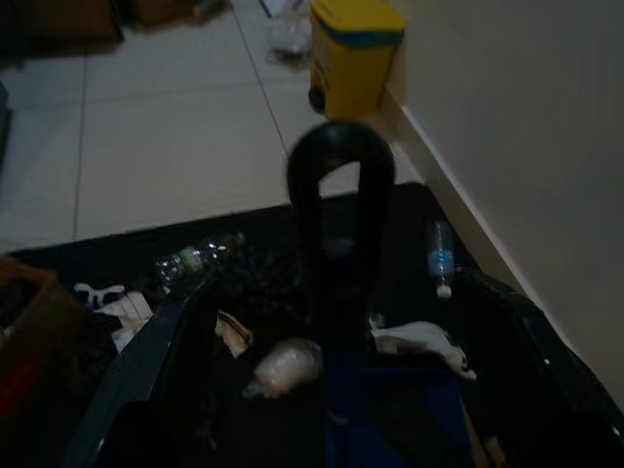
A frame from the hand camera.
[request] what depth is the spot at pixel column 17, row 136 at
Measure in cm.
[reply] About 105.9 centimeters
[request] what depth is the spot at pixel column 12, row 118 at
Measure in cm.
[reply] About 109.7 centimeters
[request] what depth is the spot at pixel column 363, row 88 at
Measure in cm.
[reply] About 113.9 centimeters
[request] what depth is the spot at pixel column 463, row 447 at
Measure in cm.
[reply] About 67.0 centimeters
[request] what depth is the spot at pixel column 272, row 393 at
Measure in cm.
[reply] About 68.7 centimeters
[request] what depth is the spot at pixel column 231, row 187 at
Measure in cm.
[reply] About 100.3 centimeters
